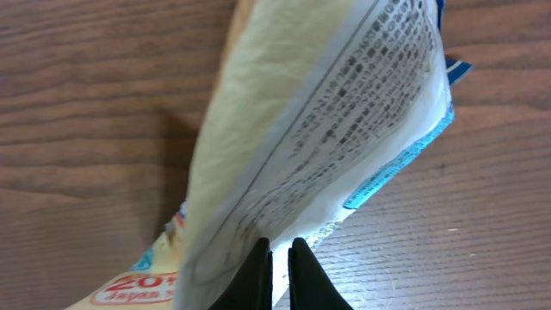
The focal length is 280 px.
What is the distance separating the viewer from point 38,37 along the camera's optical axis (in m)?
0.163

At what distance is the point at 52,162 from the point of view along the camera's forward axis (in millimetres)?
173

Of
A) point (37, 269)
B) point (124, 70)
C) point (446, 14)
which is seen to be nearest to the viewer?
point (446, 14)

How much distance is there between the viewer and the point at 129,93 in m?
0.161

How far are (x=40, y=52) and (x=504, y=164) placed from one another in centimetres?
26.6

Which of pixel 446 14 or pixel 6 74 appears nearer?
pixel 446 14

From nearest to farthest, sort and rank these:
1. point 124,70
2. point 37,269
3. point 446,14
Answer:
point 446,14
point 124,70
point 37,269

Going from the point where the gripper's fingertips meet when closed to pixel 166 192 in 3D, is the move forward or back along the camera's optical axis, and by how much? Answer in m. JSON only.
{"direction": "forward", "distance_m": 0.071}

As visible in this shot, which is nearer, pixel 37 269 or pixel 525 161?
pixel 525 161

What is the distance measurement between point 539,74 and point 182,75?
182mm

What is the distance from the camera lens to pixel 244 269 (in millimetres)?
70

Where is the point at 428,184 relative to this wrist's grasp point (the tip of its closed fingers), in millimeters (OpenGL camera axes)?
(81, 18, -53)

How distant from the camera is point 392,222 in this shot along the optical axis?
0.503 feet

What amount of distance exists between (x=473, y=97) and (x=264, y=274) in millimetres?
136

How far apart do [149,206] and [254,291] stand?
0.130 metres

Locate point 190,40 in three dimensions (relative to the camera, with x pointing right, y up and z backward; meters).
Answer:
(-0.048, 0.063, -0.153)

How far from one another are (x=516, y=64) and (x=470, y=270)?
0.110 m

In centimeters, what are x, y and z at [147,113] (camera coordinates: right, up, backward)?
(-7.5, 2.4, -16.1)

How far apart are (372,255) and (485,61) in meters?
0.116

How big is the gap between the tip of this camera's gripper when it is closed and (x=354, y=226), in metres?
0.075

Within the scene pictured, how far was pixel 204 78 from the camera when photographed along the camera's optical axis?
0.155 meters

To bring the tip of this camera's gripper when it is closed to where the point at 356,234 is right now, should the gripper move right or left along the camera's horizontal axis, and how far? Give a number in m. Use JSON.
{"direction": "right", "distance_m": 0.045}

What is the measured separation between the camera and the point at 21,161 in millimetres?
175

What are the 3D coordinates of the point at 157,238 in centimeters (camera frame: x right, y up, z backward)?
(-7.4, -5.1, -17.2)

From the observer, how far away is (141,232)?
0.172m

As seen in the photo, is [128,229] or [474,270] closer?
[474,270]

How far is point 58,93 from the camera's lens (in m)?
0.166
